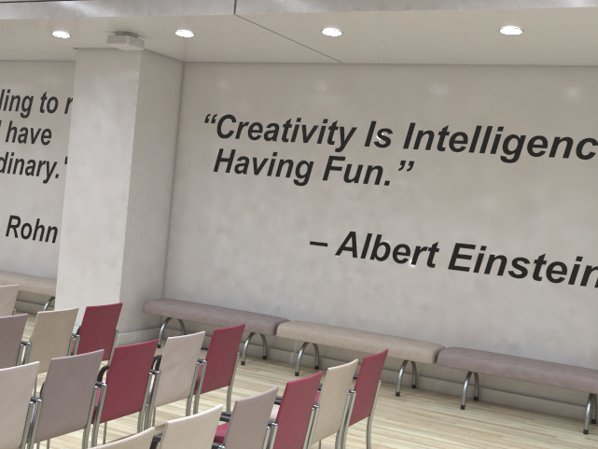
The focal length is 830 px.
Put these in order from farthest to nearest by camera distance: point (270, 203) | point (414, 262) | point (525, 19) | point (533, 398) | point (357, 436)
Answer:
point (270, 203)
point (414, 262)
point (533, 398)
point (357, 436)
point (525, 19)

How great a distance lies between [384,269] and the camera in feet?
30.2

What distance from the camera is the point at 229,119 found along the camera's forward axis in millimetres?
10163

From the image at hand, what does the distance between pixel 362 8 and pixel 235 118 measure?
11.9 ft

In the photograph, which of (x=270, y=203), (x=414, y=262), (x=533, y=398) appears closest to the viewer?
(x=533, y=398)

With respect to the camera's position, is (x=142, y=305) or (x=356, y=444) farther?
(x=142, y=305)

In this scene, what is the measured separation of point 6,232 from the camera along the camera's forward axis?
1187 centimetres

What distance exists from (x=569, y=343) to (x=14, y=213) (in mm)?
7731

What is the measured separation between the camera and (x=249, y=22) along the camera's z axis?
25.1 ft

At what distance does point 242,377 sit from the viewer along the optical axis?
871cm

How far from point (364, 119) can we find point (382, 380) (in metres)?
2.91

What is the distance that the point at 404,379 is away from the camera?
9.01 m

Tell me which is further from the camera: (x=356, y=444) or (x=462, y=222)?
(x=462, y=222)

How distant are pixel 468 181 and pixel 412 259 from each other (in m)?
1.04

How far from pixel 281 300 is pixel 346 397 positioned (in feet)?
13.9

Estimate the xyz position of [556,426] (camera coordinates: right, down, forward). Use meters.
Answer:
(2.44, 1.91, 7.83)

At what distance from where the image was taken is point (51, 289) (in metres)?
10.7

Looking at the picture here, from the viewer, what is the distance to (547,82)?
840 centimetres

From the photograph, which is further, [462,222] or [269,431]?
[462,222]

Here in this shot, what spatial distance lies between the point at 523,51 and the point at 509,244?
1996 mm

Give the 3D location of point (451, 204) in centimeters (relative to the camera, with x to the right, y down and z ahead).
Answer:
(163, -21, 885)

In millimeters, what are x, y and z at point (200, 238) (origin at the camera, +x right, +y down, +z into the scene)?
(-1230, 173, 10332)

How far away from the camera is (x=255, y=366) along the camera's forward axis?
932 centimetres
